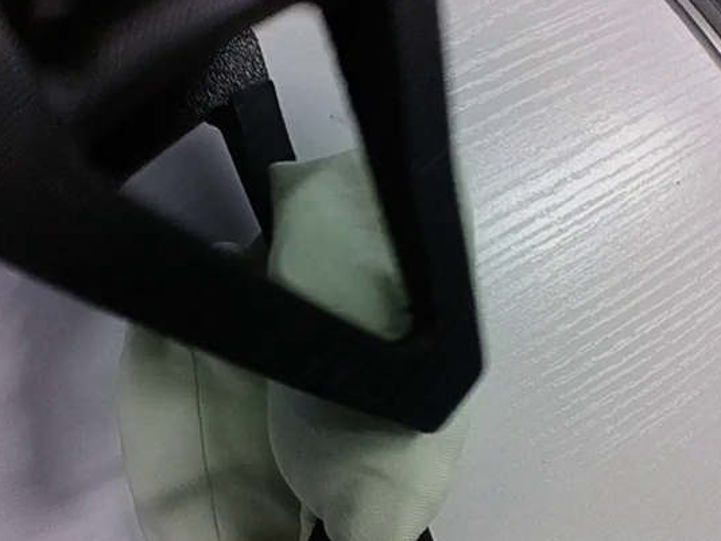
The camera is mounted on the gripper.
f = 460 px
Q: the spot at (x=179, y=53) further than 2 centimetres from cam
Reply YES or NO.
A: YES
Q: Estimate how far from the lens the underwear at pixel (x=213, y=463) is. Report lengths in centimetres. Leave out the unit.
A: 10.5
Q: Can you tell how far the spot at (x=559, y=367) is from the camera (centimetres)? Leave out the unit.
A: 10.0
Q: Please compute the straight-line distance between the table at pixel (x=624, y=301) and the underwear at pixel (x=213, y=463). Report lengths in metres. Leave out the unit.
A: 0.109
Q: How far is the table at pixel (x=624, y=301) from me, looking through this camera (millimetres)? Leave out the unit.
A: 98
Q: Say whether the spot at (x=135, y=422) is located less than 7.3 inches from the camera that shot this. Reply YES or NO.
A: YES
